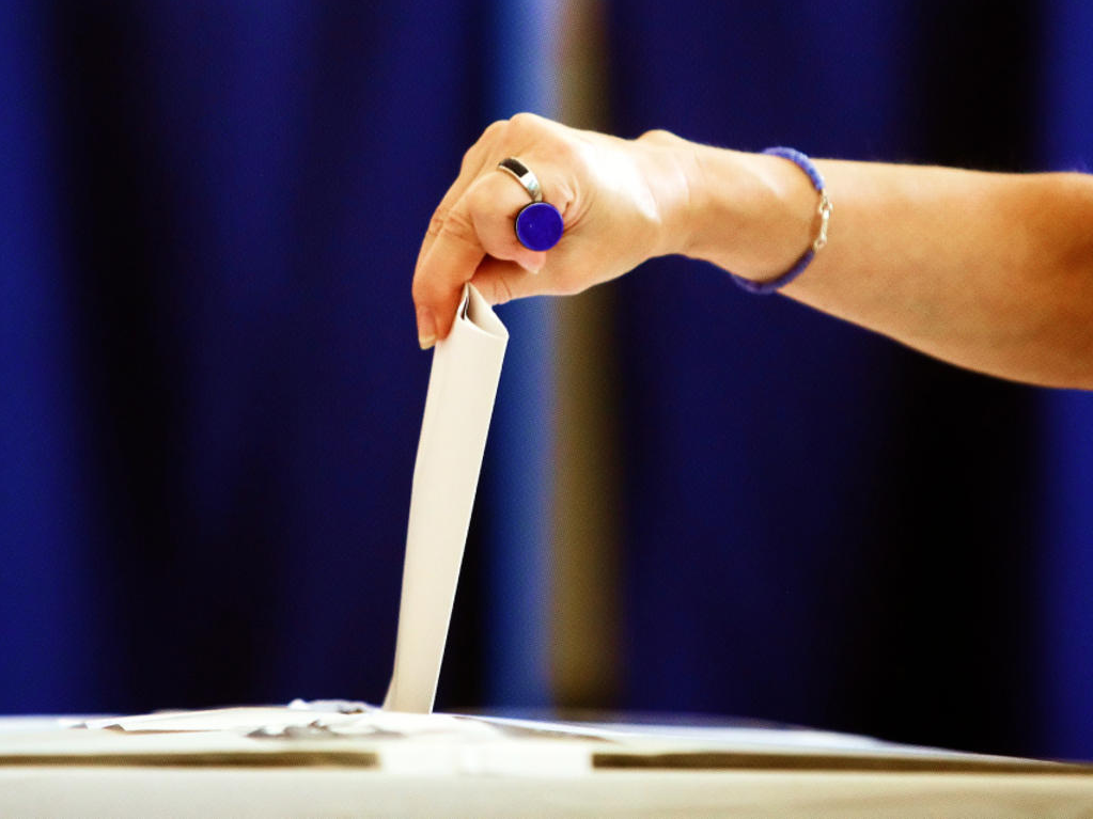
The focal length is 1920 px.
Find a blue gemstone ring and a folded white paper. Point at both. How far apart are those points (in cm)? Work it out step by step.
Blue gemstone ring: at (536, 213), depth ≈ 82.8 cm
Folded white paper: at (444, 494), depth ≈ 80.6 cm
Gap in the image plane ≈ 12.7 cm
Depth gap = 82.8 - 80.6 = 2.2 cm
Total distance = √(gap in the image plane² + depth gap²) = √(12.7² + 2.2²) = 12.9 cm
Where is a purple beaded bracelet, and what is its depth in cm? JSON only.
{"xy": [817, 237], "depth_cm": 94.9}
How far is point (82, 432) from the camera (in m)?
1.281
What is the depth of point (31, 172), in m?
1.280
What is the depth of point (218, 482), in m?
1.303
